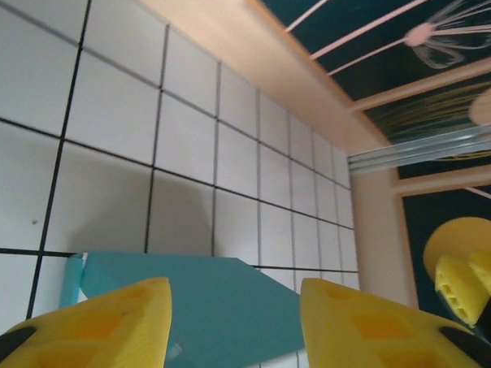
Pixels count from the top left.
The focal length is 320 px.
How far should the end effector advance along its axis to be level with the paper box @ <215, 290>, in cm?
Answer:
Roughly 13.0 centimetres ahead of the tips.
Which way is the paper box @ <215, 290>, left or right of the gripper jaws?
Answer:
I'm going with left.
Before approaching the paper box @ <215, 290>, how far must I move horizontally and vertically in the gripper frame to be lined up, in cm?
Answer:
You'd move 1.4 centimetres left and 13.5 centimetres down.
